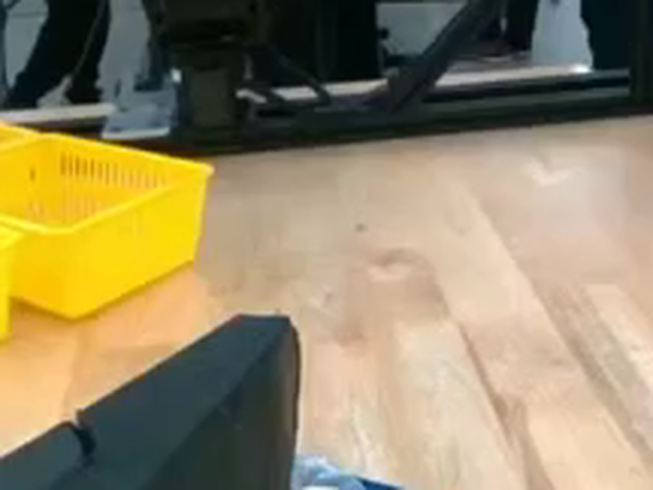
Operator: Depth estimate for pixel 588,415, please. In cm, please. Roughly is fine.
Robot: 40 cm
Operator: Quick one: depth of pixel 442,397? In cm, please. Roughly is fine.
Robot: 43 cm
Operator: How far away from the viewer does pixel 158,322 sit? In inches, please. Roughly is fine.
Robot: 20 in
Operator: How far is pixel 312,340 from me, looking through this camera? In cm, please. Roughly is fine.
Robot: 48 cm
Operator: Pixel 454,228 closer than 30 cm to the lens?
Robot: no
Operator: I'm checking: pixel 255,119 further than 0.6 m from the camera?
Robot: yes
